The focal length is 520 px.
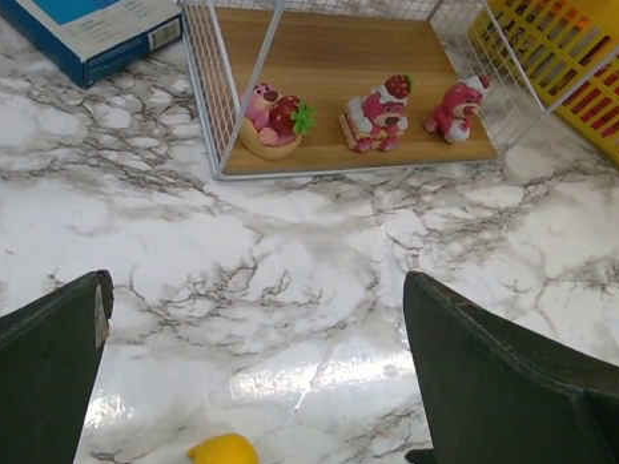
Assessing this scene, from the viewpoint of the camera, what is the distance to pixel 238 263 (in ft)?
1.312

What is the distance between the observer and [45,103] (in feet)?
1.320

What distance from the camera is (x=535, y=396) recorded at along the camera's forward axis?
0.252 ft

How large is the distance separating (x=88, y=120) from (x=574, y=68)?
1.640 feet

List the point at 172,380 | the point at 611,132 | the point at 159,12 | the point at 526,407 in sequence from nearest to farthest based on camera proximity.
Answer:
the point at 526,407
the point at 172,380
the point at 159,12
the point at 611,132

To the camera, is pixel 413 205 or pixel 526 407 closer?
pixel 526 407

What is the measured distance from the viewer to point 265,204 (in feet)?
1.418

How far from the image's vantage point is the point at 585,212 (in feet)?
1.864

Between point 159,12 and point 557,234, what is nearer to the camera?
point 159,12

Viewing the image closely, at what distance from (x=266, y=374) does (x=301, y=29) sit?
34.6 centimetres

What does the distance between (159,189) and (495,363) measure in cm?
35.2

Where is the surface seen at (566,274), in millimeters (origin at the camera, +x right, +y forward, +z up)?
(247, 516, -41)

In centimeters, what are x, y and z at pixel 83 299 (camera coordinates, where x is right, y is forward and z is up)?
(-5.7, 12.7, -1.7)

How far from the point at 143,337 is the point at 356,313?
0.164 m

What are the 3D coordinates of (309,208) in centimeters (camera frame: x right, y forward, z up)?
(0.0, 44.6, 2.0)

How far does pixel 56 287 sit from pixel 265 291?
14.8cm

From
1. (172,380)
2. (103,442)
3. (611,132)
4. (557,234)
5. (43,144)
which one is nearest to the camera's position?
(103,442)

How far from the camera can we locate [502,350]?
0.298ft

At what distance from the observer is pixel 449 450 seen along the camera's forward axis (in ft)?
0.378

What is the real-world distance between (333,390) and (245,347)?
0.233 ft

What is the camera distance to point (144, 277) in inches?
14.52

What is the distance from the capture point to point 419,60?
0.569m

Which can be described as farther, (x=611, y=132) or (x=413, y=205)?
(x=611, y=132)
